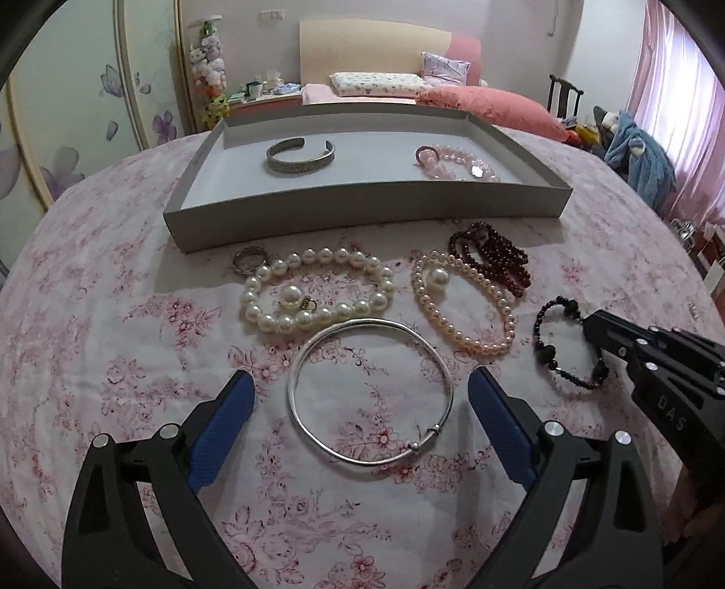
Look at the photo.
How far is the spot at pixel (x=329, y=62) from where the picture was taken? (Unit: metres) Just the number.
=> 1.503
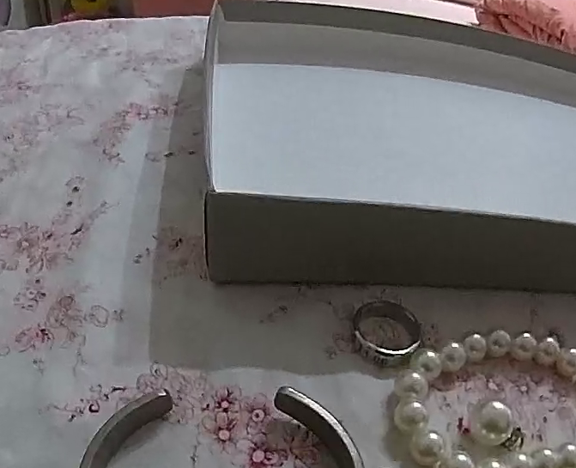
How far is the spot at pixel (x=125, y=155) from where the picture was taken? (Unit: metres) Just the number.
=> 0.221
